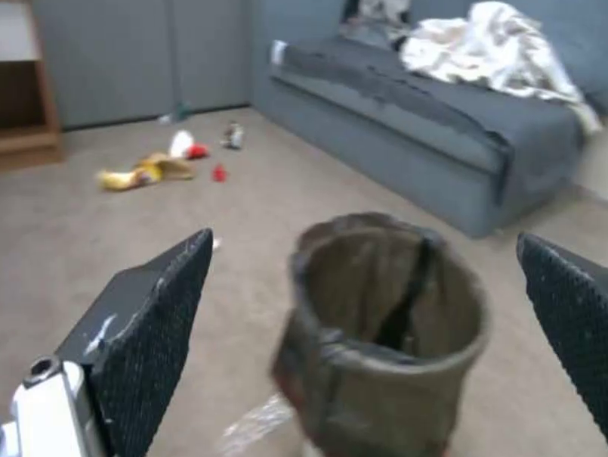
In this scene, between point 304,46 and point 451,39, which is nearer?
point 451,39

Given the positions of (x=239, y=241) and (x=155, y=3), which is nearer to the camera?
(x=239, y=241)

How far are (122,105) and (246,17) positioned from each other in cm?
65.1

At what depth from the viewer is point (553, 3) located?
1301 mm

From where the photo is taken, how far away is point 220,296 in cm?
83.2

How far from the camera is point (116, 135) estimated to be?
1549 millimetres

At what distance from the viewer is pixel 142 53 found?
1.614m

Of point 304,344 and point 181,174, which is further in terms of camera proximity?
point 181,174

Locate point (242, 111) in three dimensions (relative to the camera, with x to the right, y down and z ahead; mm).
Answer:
(-317, -446, 1925)

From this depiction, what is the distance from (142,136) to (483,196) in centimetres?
131.7

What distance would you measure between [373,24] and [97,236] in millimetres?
1450

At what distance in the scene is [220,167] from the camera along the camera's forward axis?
1385mm

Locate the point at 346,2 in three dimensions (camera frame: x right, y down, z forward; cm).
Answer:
(21.9, -87.4, 192.7)

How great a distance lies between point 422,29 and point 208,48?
3.168 feet

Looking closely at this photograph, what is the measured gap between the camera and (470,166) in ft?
3.476

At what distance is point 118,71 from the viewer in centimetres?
158.7

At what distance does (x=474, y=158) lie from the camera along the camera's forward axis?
3.370ft

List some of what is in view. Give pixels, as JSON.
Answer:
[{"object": "trash can", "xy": [384, 344]}]
